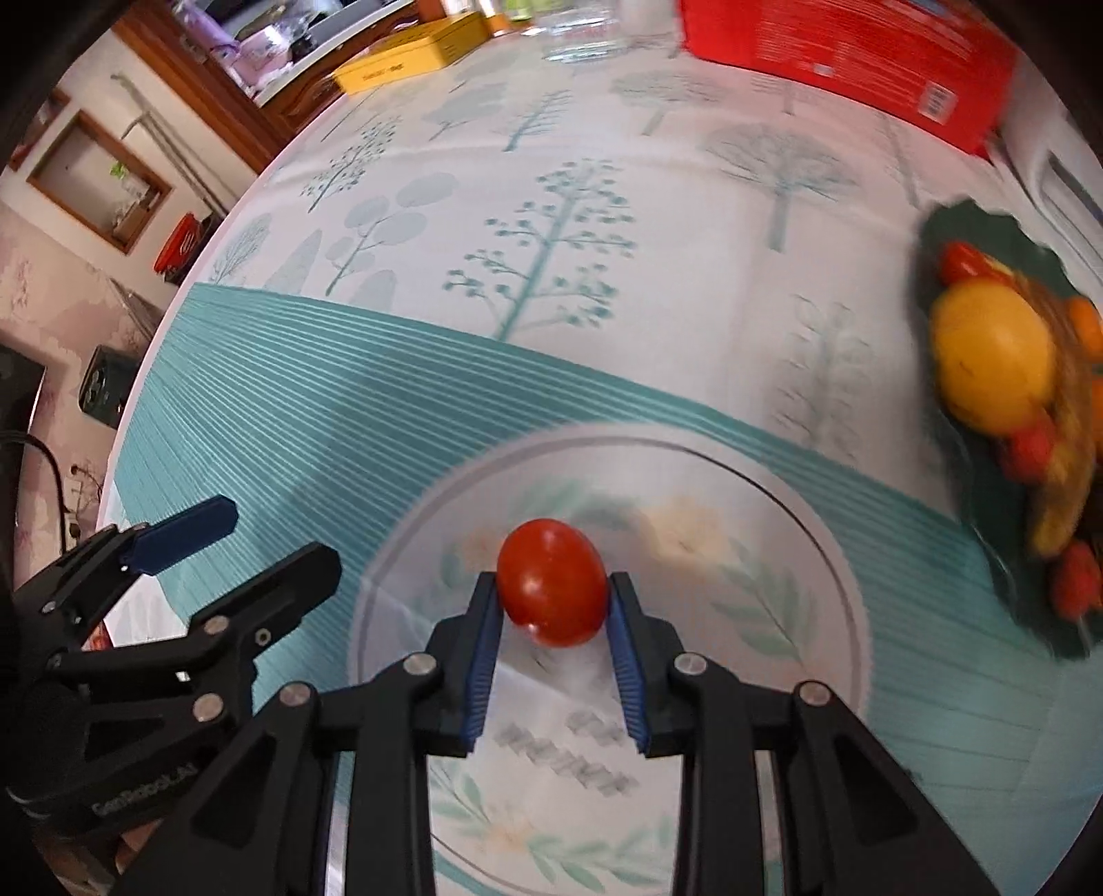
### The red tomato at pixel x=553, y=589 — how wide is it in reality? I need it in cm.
Measured across, the red tomato at pixel x=553, y=589 comes to 2.9 centimetres.

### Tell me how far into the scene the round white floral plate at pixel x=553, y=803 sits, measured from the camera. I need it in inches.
From where the picture was taken, the round white floral plate at pixel x=553, y=803 is about 4.8 inches away.

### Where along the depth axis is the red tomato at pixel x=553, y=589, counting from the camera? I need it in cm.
The camera sees the red tomato at pixel x=553, y=589 at a depth of 10.2 centimetres.

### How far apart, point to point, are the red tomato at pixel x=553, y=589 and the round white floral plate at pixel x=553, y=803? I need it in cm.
The red tomato at pixel x=553, y=589 and the round white floral plate at pixel x=553, y=803 sit about 9.7 centimetres from each other.

